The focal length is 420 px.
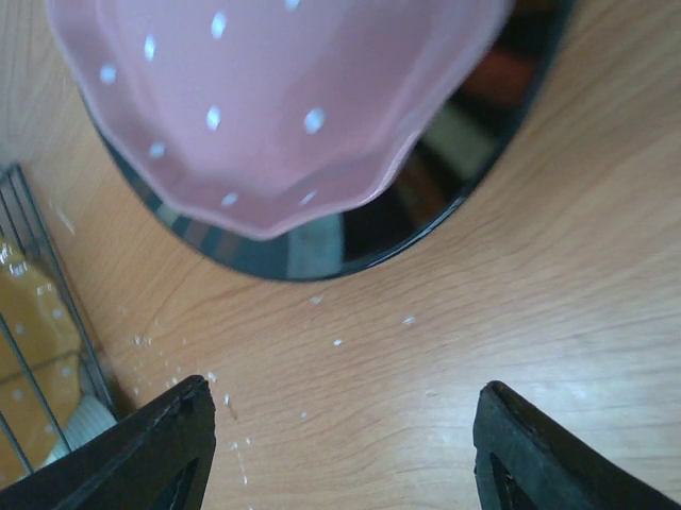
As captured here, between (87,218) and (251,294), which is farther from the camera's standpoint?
(87,218)

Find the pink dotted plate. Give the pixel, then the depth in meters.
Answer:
[277, 96], 0.146 meters

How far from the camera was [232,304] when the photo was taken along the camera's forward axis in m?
0.24

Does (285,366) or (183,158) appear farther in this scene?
(285,366)

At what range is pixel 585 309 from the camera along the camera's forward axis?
0.454 feet

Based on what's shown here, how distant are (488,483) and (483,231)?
0.09 metres

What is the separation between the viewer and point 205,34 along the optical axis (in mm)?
154

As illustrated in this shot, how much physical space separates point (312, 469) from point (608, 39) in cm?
24.6

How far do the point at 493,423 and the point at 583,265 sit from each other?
0.08 m

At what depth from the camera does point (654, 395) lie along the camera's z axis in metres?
0.14

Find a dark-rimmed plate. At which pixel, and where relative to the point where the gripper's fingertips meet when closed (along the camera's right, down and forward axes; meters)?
[426, 197], offset (0.025, -0.050, 0.033)

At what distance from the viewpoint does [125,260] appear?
28.4 centimetres

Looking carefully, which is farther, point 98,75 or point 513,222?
point 98,75

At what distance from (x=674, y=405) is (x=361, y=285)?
117mm

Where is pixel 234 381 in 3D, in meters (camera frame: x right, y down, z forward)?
(-0.066, 0.081, 0.260)

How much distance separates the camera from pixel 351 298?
0.19 m

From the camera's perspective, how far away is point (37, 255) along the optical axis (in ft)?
1.15

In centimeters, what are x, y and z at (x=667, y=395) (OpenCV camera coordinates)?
(10.6, 4.6, 13.3)

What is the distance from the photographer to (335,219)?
6.11 inches
